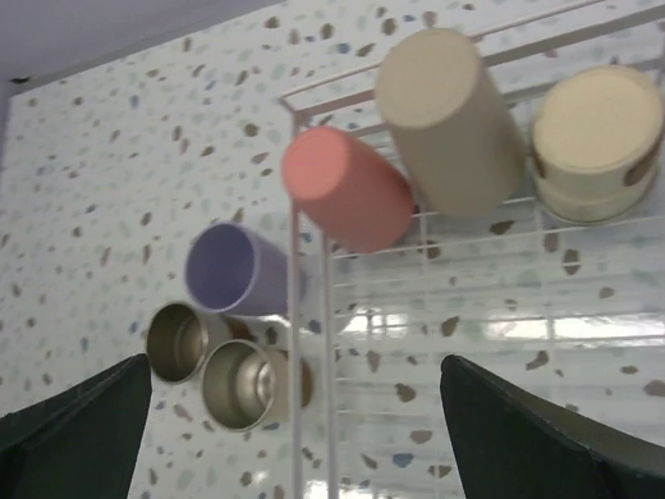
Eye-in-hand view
* **depth at the pink cup at x=342, y=183:** 326 mm
* **farther one between the short beige cup at x=452, y=126 and the rack at x=577, y=312:** The rack
* **the short beige cup at x=452, y=126 breadth:** 65 mm
* **the pink cup at x=342, y=183 physical width:** 65 mm
